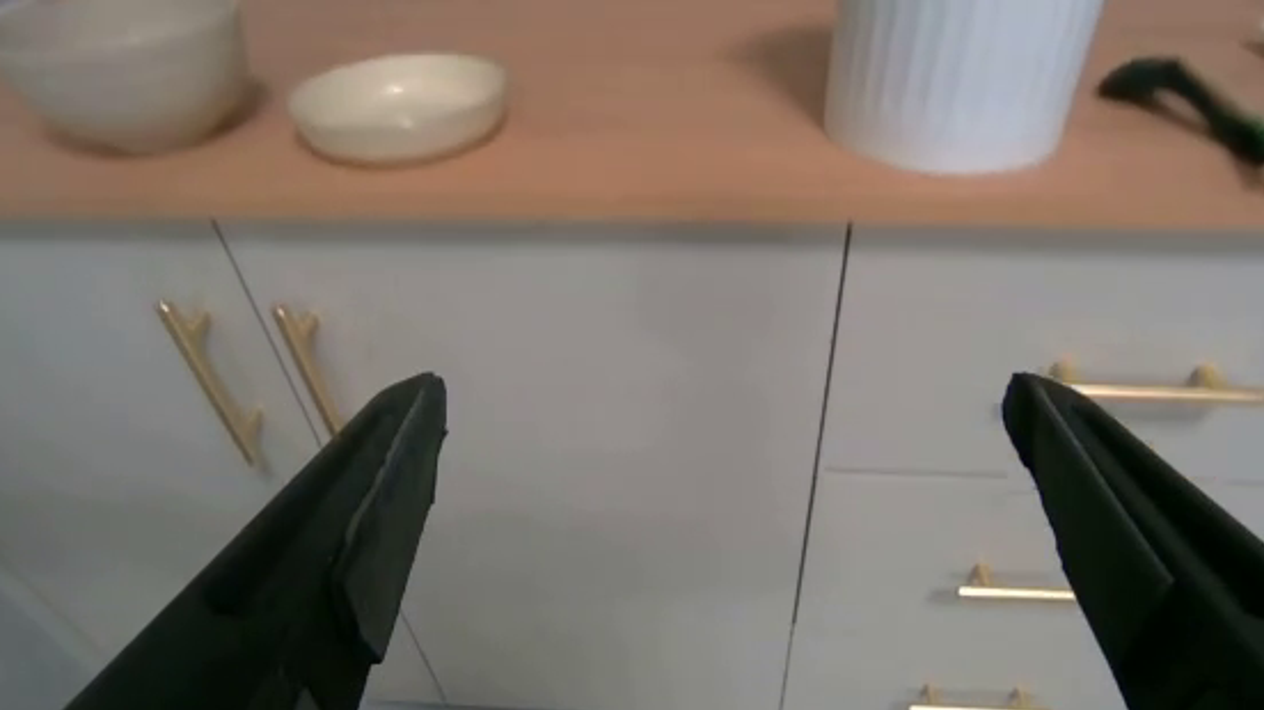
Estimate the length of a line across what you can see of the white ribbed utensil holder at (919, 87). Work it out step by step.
Actual size: about 13.1 cm
Edges: (830, 87), (1075, 87)
Size in the image = 1075 - 830 = 245 px
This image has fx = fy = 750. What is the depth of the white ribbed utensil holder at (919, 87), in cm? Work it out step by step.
Distance = focal length * actual size / size in the image = 750 * 13.1 / 245 = 40.1 cm
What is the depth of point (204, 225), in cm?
45.0
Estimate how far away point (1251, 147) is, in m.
0.426
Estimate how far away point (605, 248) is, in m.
0.447
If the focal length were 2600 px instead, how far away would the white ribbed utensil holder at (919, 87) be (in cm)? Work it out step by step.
Distance = focal length * actual size / size in the image = 2600 * 13.1 / 245 = 139.0 cm
